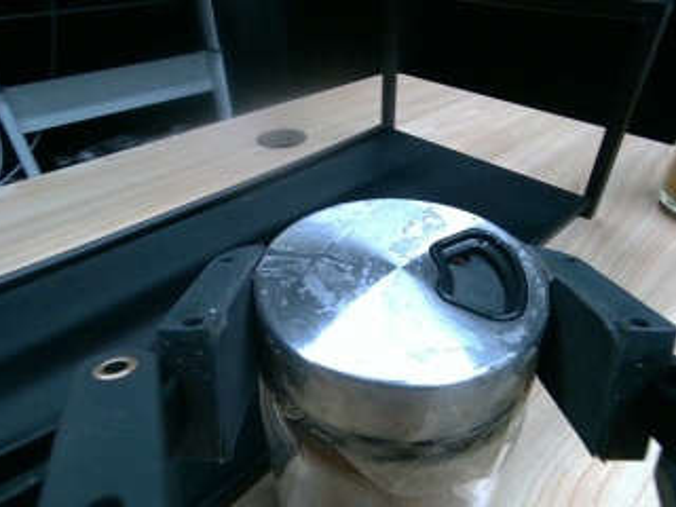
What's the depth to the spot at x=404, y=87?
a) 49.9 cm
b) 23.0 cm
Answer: a
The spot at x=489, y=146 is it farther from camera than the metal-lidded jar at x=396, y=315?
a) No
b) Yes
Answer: b
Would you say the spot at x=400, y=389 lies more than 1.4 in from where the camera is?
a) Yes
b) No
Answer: a
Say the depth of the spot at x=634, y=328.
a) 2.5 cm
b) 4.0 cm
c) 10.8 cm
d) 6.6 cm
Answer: d
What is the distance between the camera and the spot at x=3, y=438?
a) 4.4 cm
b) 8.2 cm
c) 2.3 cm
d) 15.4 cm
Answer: d
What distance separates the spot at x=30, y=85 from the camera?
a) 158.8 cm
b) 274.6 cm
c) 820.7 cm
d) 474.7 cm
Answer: a
